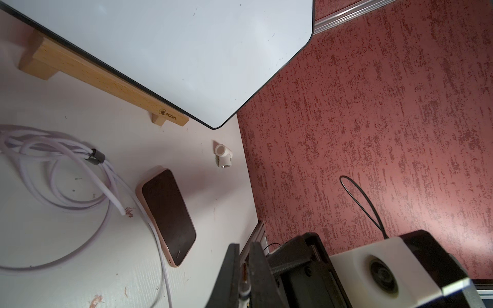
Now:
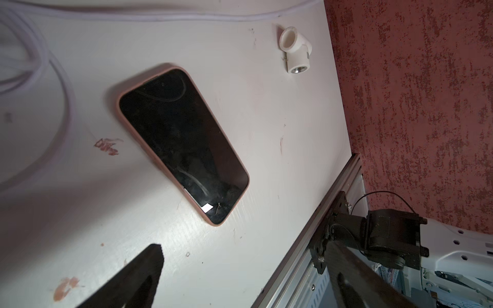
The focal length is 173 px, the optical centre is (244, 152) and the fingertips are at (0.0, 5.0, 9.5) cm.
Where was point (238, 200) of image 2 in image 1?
[189, 249]
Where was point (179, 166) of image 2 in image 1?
[163, 225]
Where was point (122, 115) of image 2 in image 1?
[142, 195]
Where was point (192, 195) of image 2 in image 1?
[166, 244]
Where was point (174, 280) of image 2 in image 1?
[147, 307]
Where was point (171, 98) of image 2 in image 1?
[163, 186]
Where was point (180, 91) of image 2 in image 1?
[167, 181]
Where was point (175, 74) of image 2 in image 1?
[166, 172]
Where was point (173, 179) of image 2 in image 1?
[159, 233]
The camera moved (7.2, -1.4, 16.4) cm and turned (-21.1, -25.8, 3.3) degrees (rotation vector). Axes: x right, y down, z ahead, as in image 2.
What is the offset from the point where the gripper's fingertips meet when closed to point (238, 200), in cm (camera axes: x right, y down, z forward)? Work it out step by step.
Same point in image 1: (189, 249)
Lens distortion: small
Corrected for the turn = (189, 249) rotated by (21.1, 25.8, -3.3) degrees = (274, 175)
Shift in x = 274 - 238 = 36 px
Pixels from centre = 274 - 244 = 30 px
Depth = (focal length · move right - pixels from centre · move ahead) / shift = (173 · 7.2 - 30 · 16.4) / 36 = (1245.6 - 492) / 36 = 753.6 / 36 = 20.9 cm
Right of the camera ≈ -0.8 cm
Down from the camera ≈ 5.3 cm
From the fingertips = (right, down, depth) - fingertips = (-0.8, 5.3, 20.9) - (0.0, 5.0, 9.5) = (-0.8, 0.3, 11.4) cm
Between the fingers? no
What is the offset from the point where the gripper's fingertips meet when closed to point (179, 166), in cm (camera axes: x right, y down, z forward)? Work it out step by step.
Same point in image 1: (163, 225)
Lens distortion: small
Corrected for the turn = (163, 225) rotated by (21.1, 25.8, -3.3) degrees = (251, 155)
Shift in x = 251 - 179 = 72 px
Pixels from centre = 251 - 244 = 7 px
Depth = (focal length · move right - pixels from centre · move ahead) / shift = (173 · 7.2 - 7 · 16.4) / 72 = (1245.6 - 114.8) / 72 = 1130.8 / 72 = 15.7 cm
Right of the camera = (x - centre x) · depth / focal length = (179 - 244) · 15.7 / 173 = -5.9 cm
Down from the camera = (y - centre y) · depth / focal length = (166 - 152) · 15.7 / 173 = 1.3 cm
From the fingertips = (right, down, depth) - fingertips = (-5.9, 1.3, 15.7) - (0.0, 5.0, 9.5) = (-5.9, -3.7, 6.2) cm
Between the fingers? no
